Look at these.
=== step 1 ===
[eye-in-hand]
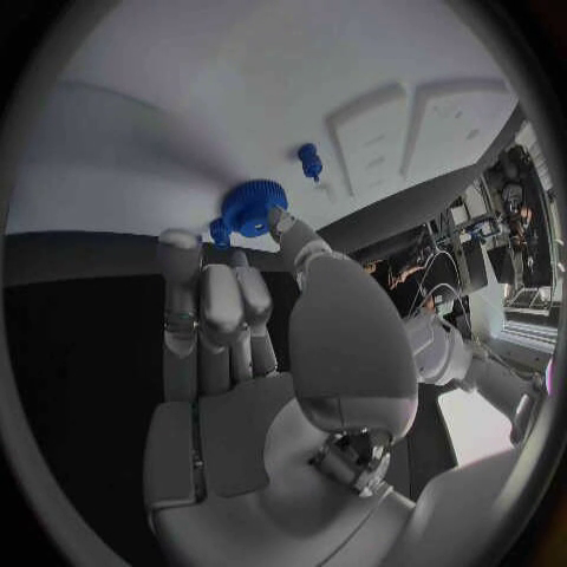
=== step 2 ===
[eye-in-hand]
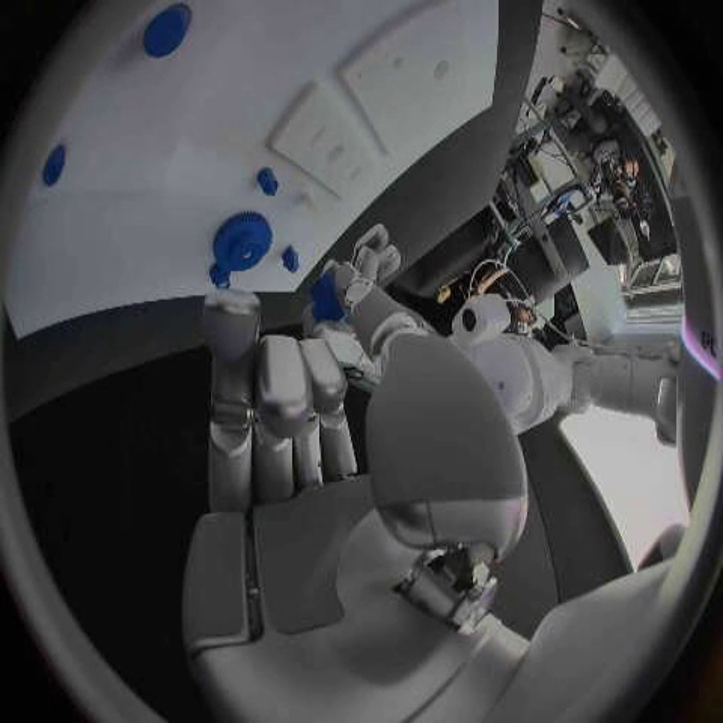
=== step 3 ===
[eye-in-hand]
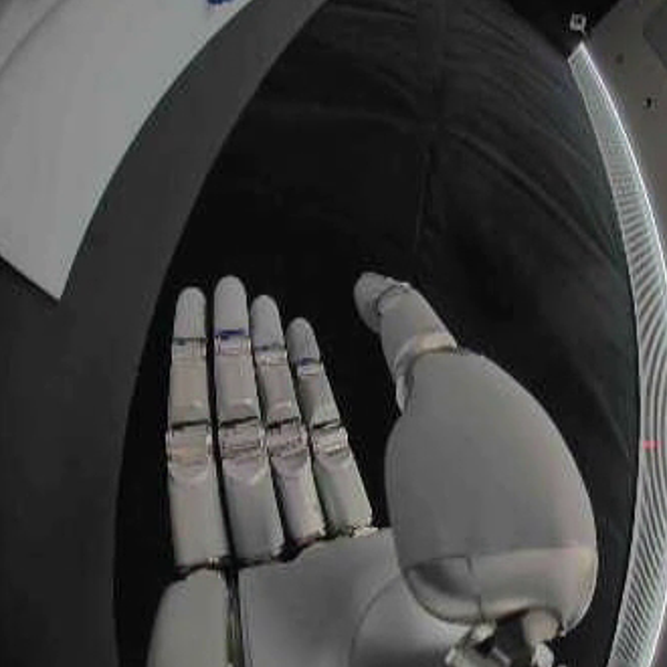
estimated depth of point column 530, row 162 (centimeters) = 90.5
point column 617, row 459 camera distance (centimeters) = 67.6
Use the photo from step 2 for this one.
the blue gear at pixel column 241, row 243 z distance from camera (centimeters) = 15.9
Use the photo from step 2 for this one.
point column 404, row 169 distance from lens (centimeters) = 21.4
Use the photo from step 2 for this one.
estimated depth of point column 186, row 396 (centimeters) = 43.7
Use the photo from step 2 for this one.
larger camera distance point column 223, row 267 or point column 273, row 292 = point column 273, row 292
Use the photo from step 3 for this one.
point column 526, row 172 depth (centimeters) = 87.8
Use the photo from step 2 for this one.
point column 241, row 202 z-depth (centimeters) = 14.0
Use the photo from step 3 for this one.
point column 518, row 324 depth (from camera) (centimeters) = 69.2
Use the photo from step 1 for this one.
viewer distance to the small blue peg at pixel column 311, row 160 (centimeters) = 9.1
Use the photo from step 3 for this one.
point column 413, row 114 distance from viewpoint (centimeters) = 79.2
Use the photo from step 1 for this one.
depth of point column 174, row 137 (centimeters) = 5.9
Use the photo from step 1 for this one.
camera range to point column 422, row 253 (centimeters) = 103.6
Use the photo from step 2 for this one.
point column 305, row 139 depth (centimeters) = 11.8
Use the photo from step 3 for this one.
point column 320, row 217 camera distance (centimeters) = 63.7
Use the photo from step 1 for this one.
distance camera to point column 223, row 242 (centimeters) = 14.8
